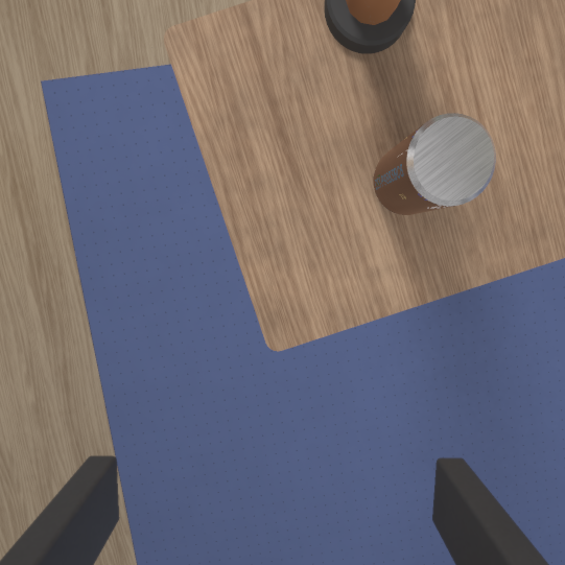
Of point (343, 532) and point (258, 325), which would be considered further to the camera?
point (343, 532)

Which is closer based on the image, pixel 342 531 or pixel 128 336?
pixel 128 336

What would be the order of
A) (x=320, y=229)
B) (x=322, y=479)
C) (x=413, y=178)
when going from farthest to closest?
(x=322, y=479)
(x=320, y=229)
(x=413, y=178)

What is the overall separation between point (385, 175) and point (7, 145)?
121.0cm

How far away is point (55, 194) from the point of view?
1.13 metres

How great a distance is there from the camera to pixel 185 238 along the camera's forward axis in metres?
0.41

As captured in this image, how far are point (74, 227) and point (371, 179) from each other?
32.5cm

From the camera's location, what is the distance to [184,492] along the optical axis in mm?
443

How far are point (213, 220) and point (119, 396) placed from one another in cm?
22.5

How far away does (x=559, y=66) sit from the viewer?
40.5 cm

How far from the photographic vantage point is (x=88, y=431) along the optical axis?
1208 millimetres

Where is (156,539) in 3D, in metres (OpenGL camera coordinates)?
(-0.149, -0.303, -0.448)

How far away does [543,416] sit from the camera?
0.45 m

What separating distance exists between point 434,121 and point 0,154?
4.175 feet

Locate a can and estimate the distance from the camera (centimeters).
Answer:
[437,166], 30.3 centimeters

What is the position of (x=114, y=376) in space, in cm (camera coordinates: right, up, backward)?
(-18.9, -10.5, -42.6)

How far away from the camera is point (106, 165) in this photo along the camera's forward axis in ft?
1.32

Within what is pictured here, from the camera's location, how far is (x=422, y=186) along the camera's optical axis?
305 mm
